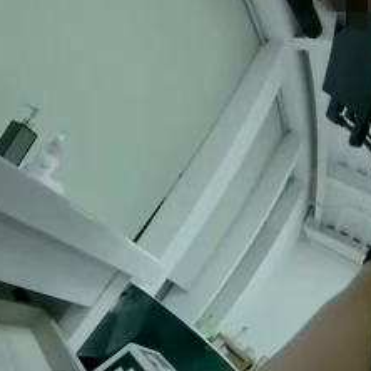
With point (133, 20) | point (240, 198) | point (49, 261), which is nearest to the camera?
point (49, 261)

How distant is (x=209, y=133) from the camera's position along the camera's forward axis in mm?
1733

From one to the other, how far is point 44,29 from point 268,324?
425.8 centimetres

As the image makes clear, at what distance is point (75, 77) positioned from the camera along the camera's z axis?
93.3 cm

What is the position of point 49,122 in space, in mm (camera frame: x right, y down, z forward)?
(-492, -266, 888)

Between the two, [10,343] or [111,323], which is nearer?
[10,343]

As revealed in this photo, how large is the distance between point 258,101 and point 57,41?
128.3 cm

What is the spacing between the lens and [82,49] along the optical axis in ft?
3.034

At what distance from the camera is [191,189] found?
5.161 ft

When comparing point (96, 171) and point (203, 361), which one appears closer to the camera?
point (203, 361)

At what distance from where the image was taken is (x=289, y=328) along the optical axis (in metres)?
3.581

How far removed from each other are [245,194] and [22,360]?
228.3cm

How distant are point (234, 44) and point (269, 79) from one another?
1.049ft

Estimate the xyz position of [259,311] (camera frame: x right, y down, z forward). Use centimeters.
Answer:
(124.8, 181.9, 379.9)

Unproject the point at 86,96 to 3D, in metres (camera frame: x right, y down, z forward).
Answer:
(-0.371, -0.380, 0.989)

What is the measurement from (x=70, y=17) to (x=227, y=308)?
114.58 inches

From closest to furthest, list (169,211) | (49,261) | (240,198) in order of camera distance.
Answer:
(49,261) < (169,211) < (240,198)

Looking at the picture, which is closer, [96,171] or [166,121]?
[96,171]

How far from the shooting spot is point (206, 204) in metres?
1.594

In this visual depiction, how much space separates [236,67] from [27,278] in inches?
72.86

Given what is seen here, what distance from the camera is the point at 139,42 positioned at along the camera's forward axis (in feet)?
3.726

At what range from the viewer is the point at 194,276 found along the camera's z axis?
7.357 ft

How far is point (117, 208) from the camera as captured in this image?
4.285 feet
